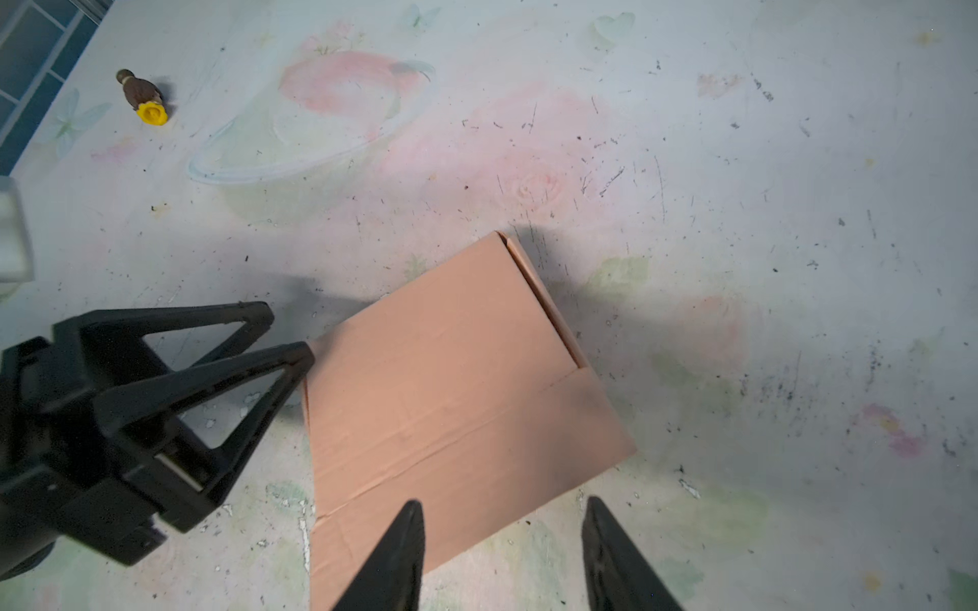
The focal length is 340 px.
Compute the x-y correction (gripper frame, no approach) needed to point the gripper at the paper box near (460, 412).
Move the gripper 16 millimeters to the left and 25 millimeters down.
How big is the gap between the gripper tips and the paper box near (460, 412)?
75 millimeters, roughly.
